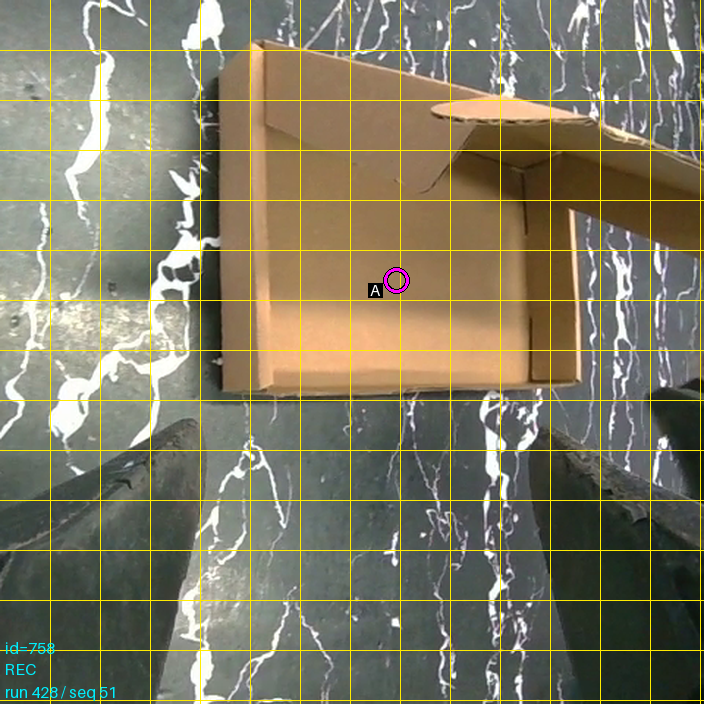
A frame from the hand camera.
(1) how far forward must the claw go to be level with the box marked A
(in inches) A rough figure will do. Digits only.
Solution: 6
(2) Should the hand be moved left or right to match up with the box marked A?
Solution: right
